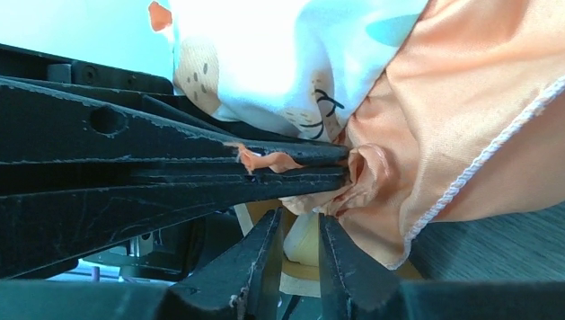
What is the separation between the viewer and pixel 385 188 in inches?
5.08

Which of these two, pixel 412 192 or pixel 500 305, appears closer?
pixel 500 305

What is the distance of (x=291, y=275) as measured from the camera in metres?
0.175

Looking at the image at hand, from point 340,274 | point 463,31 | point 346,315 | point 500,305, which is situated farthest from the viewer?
point 463,31

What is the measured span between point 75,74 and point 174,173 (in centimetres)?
5.1

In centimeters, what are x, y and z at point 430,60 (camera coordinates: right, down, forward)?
(4.4, -2.9, 11.4)

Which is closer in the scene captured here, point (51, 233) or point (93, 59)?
point (51, 233)

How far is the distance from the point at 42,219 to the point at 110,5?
0.541 meters

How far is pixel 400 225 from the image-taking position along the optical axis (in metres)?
0.123

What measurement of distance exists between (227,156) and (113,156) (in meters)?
0.033

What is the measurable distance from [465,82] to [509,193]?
0.035 m

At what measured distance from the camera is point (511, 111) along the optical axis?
94mm

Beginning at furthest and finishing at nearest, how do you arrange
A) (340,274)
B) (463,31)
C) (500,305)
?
1. (463,31)
2. (340,274)
3. (500,305)

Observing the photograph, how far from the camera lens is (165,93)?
17.2 centimetres

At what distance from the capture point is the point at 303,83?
12.5cm

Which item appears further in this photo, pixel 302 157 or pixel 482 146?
pixel 302 157

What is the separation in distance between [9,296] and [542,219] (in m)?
0.211

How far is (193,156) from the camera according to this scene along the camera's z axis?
0.404 feet

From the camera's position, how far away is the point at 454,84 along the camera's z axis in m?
0.107

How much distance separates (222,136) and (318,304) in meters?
0.218

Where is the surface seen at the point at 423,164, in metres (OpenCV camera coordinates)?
(0.040, 0.001, 0.108)

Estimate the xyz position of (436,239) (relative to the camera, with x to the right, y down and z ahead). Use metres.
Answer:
(0.094, 0.049, 0.230)

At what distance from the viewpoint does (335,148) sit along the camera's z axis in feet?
0.466
